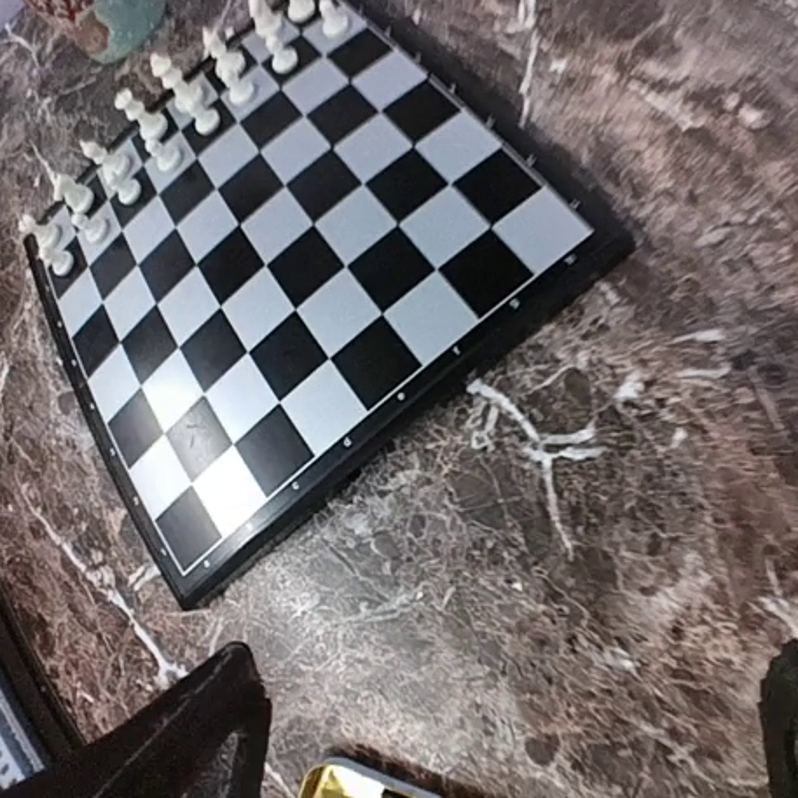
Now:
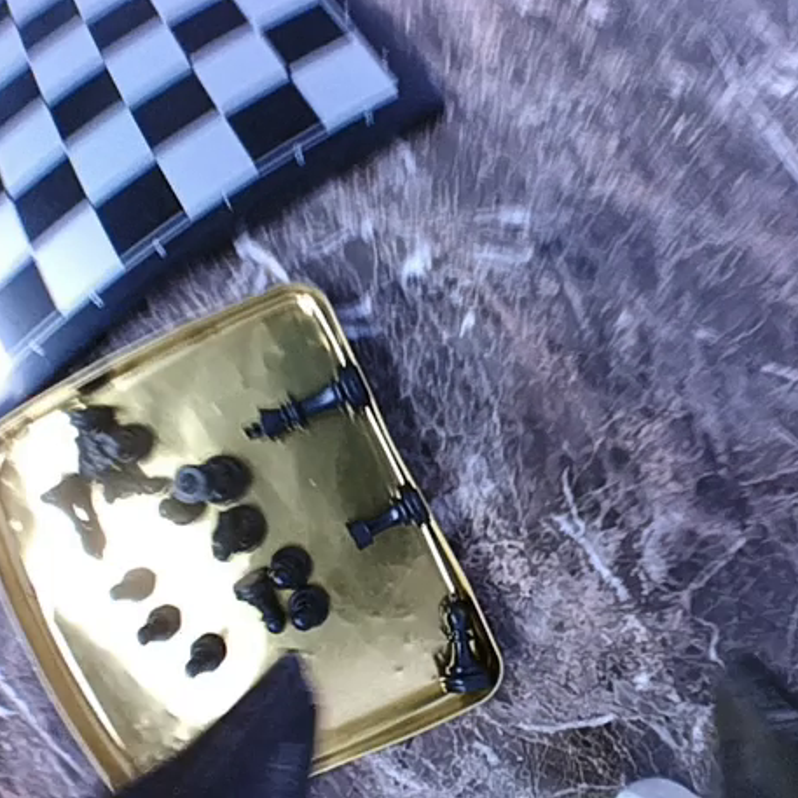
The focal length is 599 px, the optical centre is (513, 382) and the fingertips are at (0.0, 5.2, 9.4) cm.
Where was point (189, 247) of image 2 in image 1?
[425, 390]
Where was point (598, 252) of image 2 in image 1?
[784, 357]
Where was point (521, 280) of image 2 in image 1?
[720, 392]
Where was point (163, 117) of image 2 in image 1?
[384, 278]
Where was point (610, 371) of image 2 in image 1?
out of view
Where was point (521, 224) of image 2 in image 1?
[715, 340]
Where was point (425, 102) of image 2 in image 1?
[616, 238]
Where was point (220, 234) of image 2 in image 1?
[452, 377]
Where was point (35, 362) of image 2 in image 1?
[292, 495]
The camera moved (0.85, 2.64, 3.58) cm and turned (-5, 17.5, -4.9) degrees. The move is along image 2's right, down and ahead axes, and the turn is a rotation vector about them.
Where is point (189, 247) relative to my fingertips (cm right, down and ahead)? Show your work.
Match in image 1: (425, 390)
Lens distortion: too large to triangulate
Depth ≈ 19.5 cm
Right of the camera ≈ -11.9 cm
Down from the camera ≈ -5.0 cm
From the fingertips = (right, down, depth) - fingertips = (-11.9, -5.0, 19.5) - (0.0, 5.2, 9.4) = (-11.9, -10.2, 10.1) cm
Between the fingers? no
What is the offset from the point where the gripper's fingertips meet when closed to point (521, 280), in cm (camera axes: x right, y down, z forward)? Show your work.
Match in image 1: (720, 392)
Lens distortion: small
Without the rotation = (720, 392) rotated by (5, -17.5, 4.9) degrees = (530, 349)
Parallax in y = 349 - 280 = 69 px
Pixels from centre = 349 - 382 = -33 px
Depth = (focal length · move down - pixels from centre · move ahead) / parallax = (599 · 2.64 - (-33) · 3.58) / 69 = (1581.36 - (-118.14)) / 69 = 1699.5 / 69 = 24.6 cm
Right of the camera = (x - centre x) · depth / focal length = (521 - 513) · 24.6 / 599 = 0.3 cm
Down from the camera = (y - centre y) · depth / focal length = (280 - 382) · 24.6 / 599 = -4.2 cm
From the fingertips = (right, down, depth) - fingertips = (0.3, -4.2, 24.6) - (0.0, 5.2, 9.4) = (0.3, -9.4, 15.2) cm
Between the fingers? no
